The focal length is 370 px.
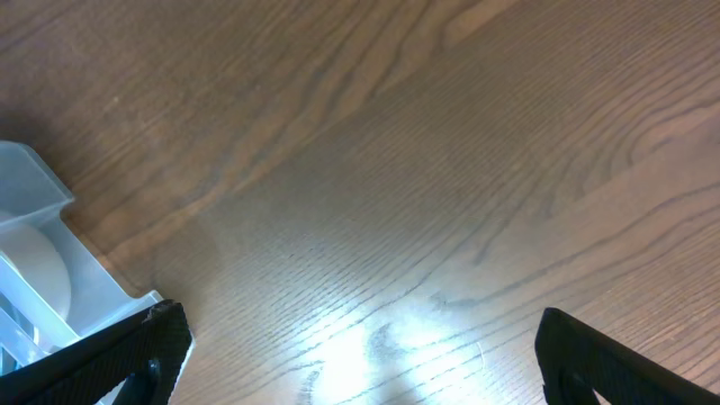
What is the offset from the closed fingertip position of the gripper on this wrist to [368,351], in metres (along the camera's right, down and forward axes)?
(0.011, 0.110, 0.255)

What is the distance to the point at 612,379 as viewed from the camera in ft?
0.222

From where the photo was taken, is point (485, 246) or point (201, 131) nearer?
point (201, 131)

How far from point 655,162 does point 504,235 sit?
0.151 m

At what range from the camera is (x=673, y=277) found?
1.144ft

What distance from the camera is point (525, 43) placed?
305mm

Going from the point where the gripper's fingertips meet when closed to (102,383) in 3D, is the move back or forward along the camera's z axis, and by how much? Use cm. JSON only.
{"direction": "back", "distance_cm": 2.8}

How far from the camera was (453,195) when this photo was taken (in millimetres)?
326

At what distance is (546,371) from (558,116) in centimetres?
28.5

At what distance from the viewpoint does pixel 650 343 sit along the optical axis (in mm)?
360

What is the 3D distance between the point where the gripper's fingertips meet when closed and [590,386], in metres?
0.053

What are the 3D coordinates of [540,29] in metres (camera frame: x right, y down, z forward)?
(0.154, -0.144, 0.304)

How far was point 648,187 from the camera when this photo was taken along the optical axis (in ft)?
1.088

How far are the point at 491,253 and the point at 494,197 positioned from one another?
0.173 ft

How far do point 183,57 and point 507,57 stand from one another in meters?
0.270

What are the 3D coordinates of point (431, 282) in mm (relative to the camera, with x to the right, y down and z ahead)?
(70, 76, 340)

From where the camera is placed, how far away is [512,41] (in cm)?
30.5

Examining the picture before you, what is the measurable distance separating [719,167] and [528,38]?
21.6 centimetres

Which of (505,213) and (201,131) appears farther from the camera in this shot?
(505,213)

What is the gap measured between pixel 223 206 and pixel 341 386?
0.207 m

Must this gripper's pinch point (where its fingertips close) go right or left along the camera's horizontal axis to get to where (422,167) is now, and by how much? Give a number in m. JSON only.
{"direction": "right", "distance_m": 0.058}

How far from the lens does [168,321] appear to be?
0.287 ft

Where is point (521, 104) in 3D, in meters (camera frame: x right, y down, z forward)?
(0.142, -0.084, 0.314)

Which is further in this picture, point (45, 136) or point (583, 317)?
point (583, 317)

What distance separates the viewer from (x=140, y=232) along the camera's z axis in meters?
0.322
